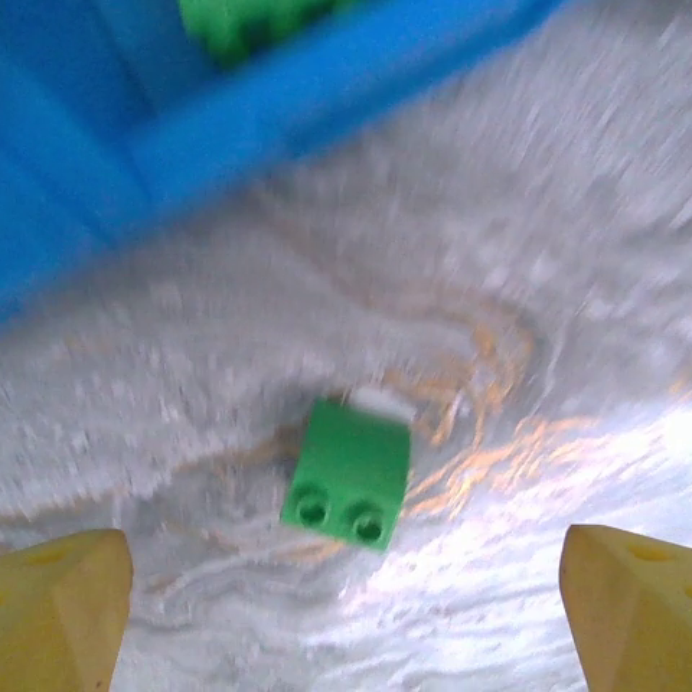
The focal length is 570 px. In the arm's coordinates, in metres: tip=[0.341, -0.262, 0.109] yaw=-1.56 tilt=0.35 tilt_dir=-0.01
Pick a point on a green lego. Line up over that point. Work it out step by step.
Green lego: pixel (346, 496)
Where the gripper would land: (342, 445)
Error right in the picture ≈ 0.001 m
Error up in the picture ≈ -0.013 m
Picture right, in the arm's axes = (cos(yaw), sin(yaw)) = (cos(-1.56), sin(-1.56)) = (0.011, -1.000)
Picture up, in the arm's axes = (-sin(yaw), cos(yaw)) = (1.000, 0.011)
Move = error right * picture right + error up * picture up = 0.001 * (0.011, -1.000) + (-0.013) * (1.000, 0.011) = (-0.013, -0.001) m
Goal = tip + move = (0.341, -0.262) + (-0.013, -0.001) = (0.328, -0.263) m
Distance to move = sqrt((-0.013)^2 + (-0.001)^2) = 0.013 m
Lined up before moving (within 0.02 m)? 0.013 < 0.02, so yes
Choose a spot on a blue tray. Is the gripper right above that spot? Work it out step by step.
Blue tray: pixel (77, 118)
Where the gripper would land: (342, 445)
Error right in the picture ≈ -0.048 m
Error up in the picture ≈ 0.075 m
Picture right, in the arm's axes = (cos(yaw), sin(yaw)) = (cos(-1.56), sin(-1.56)) = (0.011, -1.000)
Picture up, in the arm's axes = (-sin(yaw), cos(yaw)) = (1.000, 0.011)
Move = error right * picture right + error up * picture up = -0.048 * (0.011, -1.000) + 0.075 * (1.000, 0.011) = (0.074, 0.049) m
Goal = tip + move = (0.341, -0.262) + (0.074, 0.049) = (0.415, -0.213) m
Distance to move = sqrt(0.074^2 + 0.049^2) = 0.089 m
Lined up (within 0.02 m)? 0.089 >= 0.02, so no
